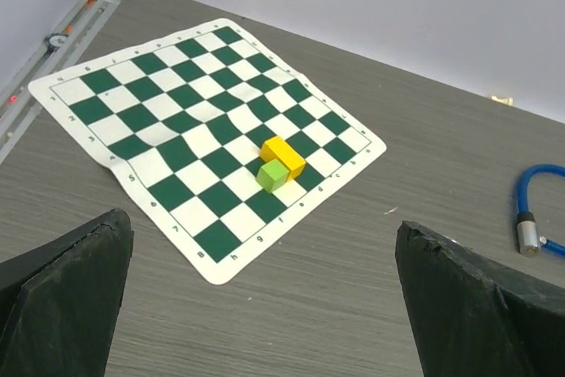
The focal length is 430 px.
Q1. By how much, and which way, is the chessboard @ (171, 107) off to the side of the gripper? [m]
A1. left by 0.13 meters

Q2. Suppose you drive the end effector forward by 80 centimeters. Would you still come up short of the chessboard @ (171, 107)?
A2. no

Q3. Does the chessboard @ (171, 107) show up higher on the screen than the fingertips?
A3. yes

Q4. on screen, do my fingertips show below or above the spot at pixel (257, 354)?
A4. above

